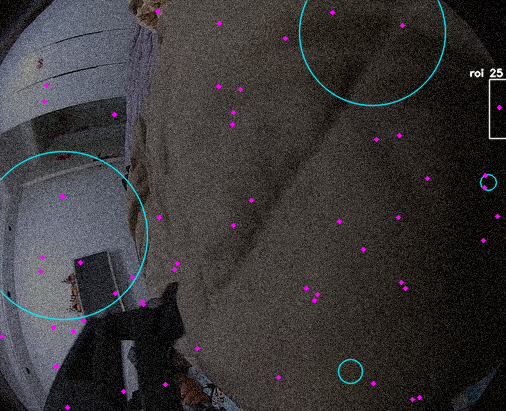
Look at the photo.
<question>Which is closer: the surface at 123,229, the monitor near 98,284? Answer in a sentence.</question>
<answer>The nearer one is the monitor near 98,284.</answer>
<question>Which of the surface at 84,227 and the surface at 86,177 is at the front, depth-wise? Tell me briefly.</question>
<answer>The surface at 84,227.</answer>
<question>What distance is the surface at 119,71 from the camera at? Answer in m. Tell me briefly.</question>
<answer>Somewhere near 1.19 m.</answer>
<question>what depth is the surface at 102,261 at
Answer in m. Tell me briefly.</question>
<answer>1.44 m from the camera.</answer>
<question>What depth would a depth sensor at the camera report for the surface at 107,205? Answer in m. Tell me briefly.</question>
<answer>Depth: 1.78 m.</answer>
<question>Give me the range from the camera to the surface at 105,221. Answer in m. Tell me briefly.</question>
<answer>Around 1.68 m.</answer>
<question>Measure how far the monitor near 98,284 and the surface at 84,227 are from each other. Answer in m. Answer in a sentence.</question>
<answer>I get 0.66 m.</answer>
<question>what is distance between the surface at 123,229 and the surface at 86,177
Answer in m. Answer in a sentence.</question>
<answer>I get 0.92 m.</answer>
